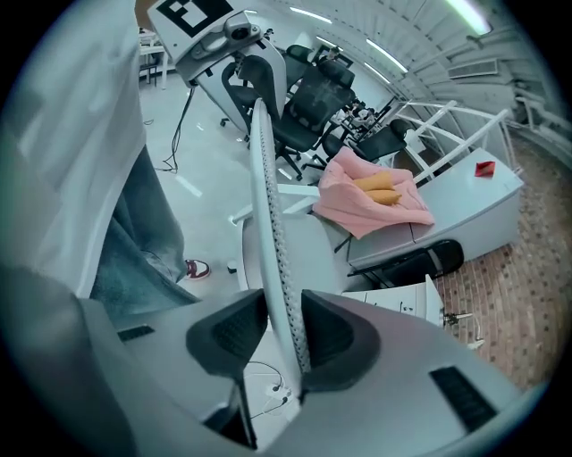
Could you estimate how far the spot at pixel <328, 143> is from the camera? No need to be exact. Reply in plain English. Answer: Looking through the camera, the spot at pixel <328, 143> is about 121 cm away.
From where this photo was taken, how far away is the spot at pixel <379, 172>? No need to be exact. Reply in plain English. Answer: In this image, the depth of the spot at pixel <379, 172> is roughly 99 cm.
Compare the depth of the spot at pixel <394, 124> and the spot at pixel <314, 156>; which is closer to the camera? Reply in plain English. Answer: Weighing the spot at pixel <394, 124> against the spot at pixel <314, 156> for camera distance, the nearer is the spot at pixel <394, 124>.
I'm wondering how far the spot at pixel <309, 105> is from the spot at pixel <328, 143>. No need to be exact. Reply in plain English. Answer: The distance separating the spot at pixel <328, 143> and the spot at pixel <309, 105> is roughly 41 cm.
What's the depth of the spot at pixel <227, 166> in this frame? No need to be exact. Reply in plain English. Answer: Measured from the camera, the spot at pixel <227, 166> is 111 cm away.
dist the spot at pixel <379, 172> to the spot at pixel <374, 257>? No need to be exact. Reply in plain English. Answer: The spot at pixel <379, 172> and the spot at pixel <374, 257> are 73 cm apart.
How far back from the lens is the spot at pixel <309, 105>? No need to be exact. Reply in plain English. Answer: Judging by eye, the spot at pixel <309, 105> is 103 cm from the camera.
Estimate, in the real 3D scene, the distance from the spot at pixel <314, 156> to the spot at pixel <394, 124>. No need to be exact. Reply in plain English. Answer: Taking depth into account, the spot at pixel <314, 156> and the spot at pixel <394, 124> are 108 cm apart.
